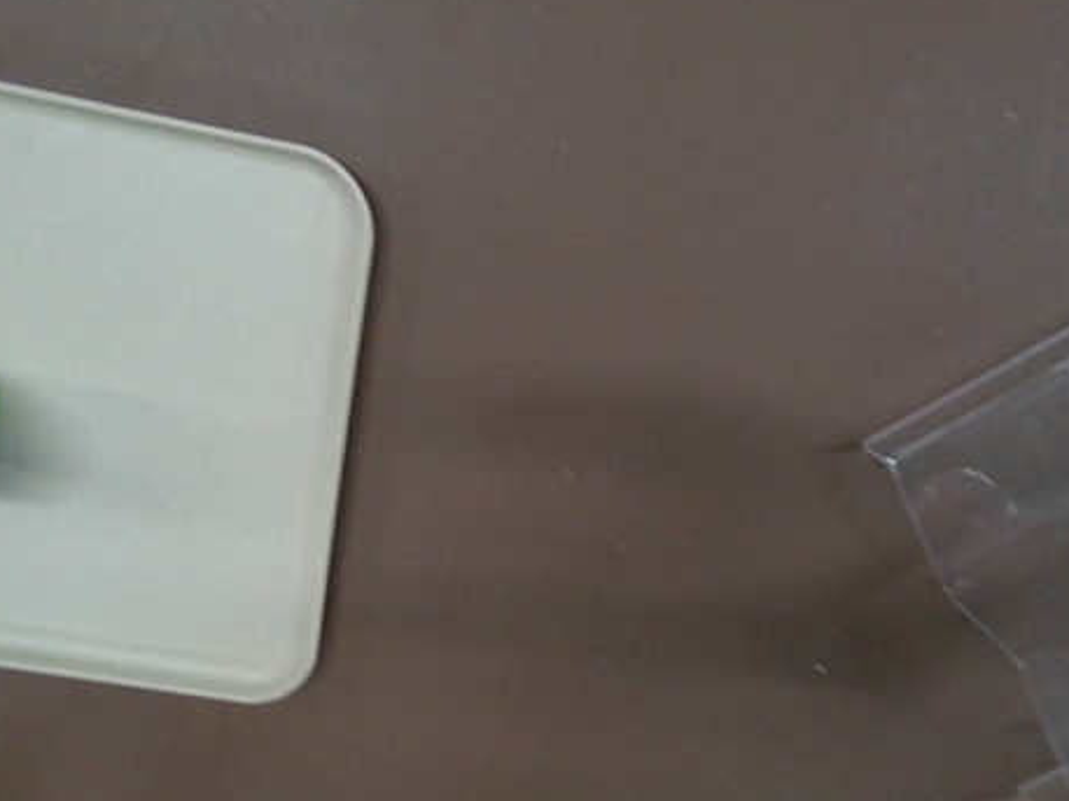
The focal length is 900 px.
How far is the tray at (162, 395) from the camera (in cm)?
43.3
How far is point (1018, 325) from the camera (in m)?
0.42
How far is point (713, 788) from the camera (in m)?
0.50
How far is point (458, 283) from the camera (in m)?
0.41
